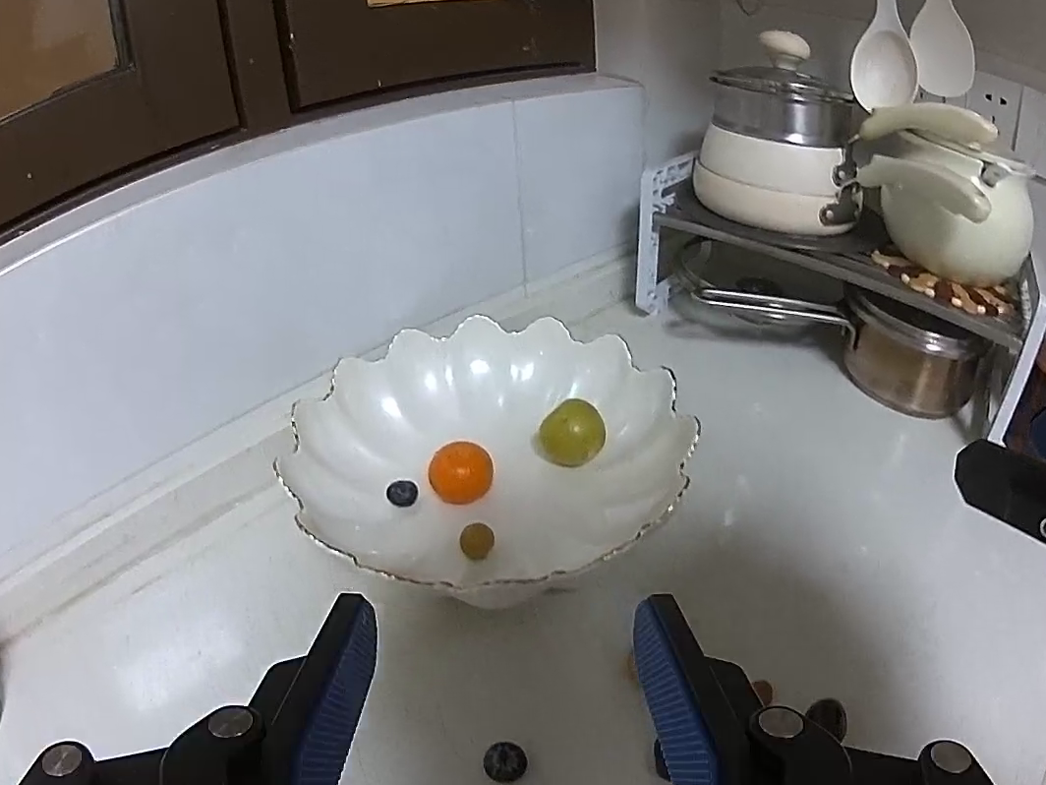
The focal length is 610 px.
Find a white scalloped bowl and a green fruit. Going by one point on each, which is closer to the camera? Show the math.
White scalloped bowl: pixel (412, 374), depth ≈ 49.7 cm
Green fruit: pixel (569, 430), depth ≈ 42.9 cm
Comparison: 42.9 < 49.7
Closer to the camera: green fruit
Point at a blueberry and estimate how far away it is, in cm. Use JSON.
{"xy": [505, 760], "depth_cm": 28.1}
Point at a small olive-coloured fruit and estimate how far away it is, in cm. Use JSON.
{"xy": [476, 539], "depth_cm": 38.6}
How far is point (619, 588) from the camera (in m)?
0.376
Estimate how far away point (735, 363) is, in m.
0.569
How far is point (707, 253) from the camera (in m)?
0.682
